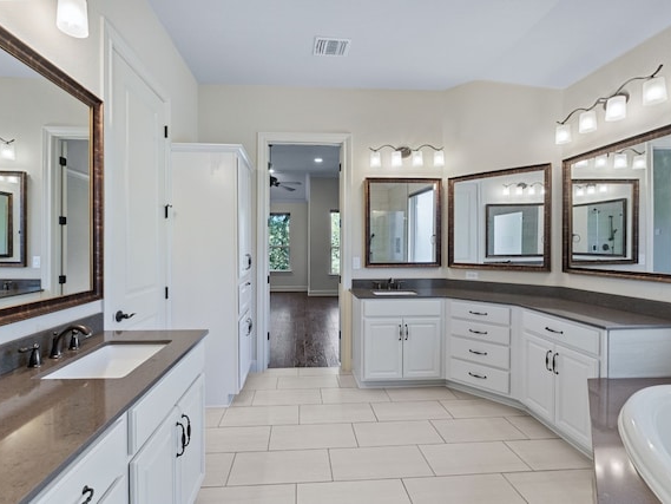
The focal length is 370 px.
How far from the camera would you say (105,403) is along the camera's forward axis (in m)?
1.06

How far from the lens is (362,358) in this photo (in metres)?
3.31

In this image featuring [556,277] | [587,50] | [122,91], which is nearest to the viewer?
[122,91]

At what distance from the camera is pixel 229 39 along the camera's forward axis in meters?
2.85

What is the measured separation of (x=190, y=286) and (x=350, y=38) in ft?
7.61

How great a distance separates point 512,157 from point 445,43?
1.17 meters

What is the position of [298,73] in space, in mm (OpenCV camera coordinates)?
(-346, -1662, 3416)

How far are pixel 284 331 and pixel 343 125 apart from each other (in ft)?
10.5

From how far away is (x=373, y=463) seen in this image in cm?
222

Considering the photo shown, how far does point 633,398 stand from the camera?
5.09ft

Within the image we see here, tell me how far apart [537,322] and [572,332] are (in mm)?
341

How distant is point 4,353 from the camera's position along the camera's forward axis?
1250mm

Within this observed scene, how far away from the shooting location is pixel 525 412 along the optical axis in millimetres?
2915

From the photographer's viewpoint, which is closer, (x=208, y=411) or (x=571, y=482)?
(x=571, y=482)

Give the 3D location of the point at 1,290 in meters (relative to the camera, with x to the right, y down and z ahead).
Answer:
(-1.17, 0.14, 1.25)

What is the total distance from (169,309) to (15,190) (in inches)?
63.2

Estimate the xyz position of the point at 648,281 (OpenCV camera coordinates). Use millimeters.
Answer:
(1944, 184, 2359)

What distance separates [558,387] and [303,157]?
532cm

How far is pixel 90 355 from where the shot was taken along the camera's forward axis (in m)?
1.54

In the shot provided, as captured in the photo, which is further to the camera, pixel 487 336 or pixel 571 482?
pixel 487 336

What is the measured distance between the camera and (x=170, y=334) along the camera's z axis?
6.06 ft

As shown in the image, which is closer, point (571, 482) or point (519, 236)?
point (571, 482)

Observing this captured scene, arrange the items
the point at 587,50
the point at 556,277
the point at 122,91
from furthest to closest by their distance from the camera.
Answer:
the point at 556,277 → the point at 587,50 → the point at 122,91
